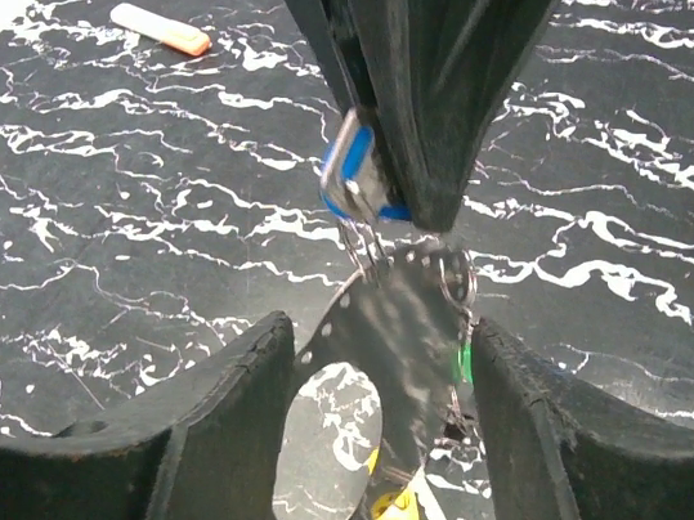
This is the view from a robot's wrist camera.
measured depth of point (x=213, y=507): 3.1 in.
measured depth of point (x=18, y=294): 15.9 in.
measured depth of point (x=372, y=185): 5.2 in.
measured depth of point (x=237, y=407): 3.6 in.
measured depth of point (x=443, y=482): 11.7 in.
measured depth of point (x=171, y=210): 16.7 in.
